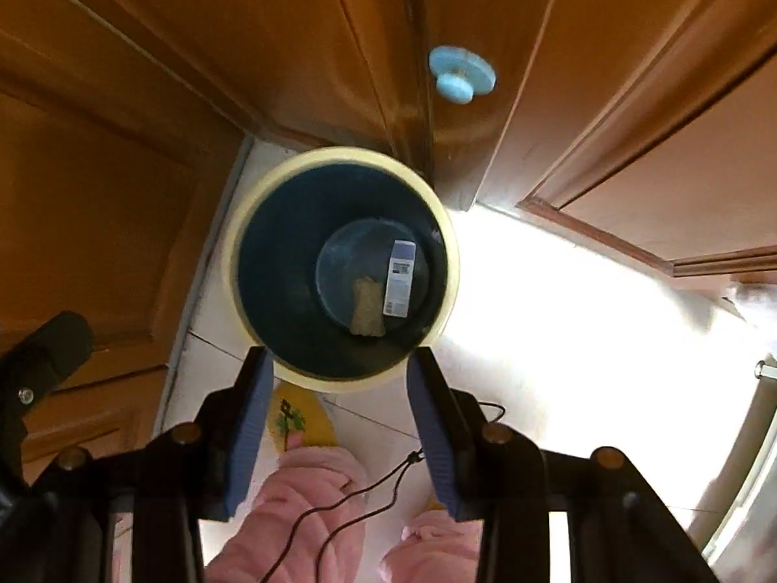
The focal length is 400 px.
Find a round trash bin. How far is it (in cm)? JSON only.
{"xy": [314, 244], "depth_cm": 54.6}
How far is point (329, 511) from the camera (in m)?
0.421
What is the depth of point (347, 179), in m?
0.409
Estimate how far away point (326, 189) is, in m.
0.434
